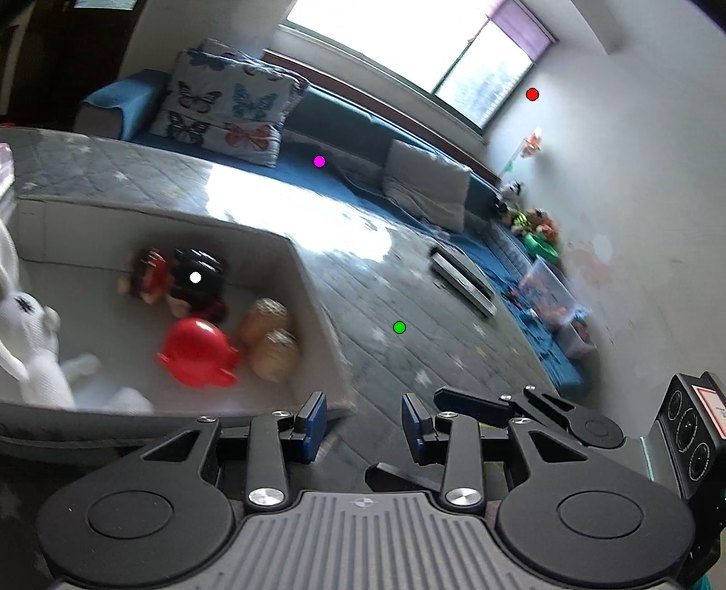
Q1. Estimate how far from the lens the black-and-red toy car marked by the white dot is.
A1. The depth at the black-and-red toy car marked by the white dot is 24.3 cm.

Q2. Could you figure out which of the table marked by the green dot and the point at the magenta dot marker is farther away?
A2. Between the table marked by the green dot and the point at the magenta dot marker, the object deeper in the scene is the point at the magenta dot marker.

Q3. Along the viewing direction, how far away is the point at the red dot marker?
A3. As far as I can tell, the point at the red dot marker is 224.1 cm from the camera.

